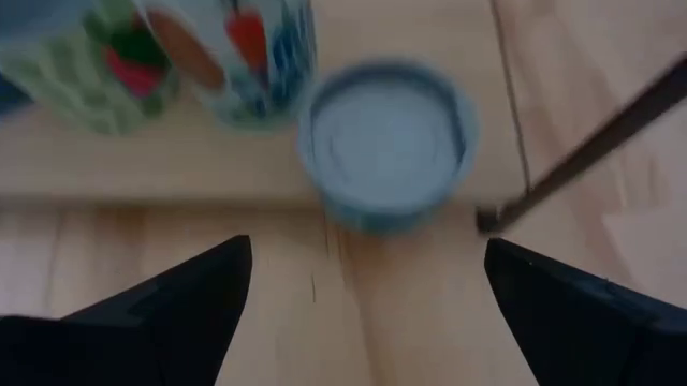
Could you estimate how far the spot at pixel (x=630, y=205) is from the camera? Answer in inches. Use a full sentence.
The spot at pixel (x=630, y=205) lies at roughly 7.6 in from the camera.
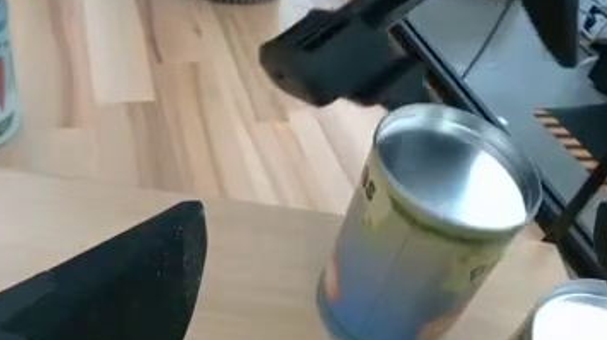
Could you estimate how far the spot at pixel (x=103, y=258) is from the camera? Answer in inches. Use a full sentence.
The spot at pixel (x=103, y=258) lies at roughly 3.2 in from the camera.
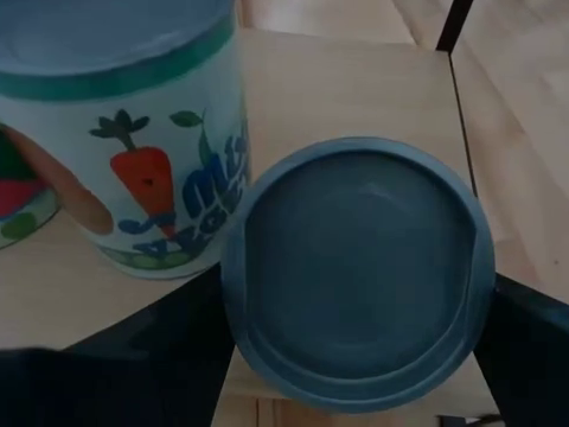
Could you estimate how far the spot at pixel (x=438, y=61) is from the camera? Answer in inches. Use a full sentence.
The spot at pixel (x=438, y=61) lies at roughly 8.6 in from the camera.
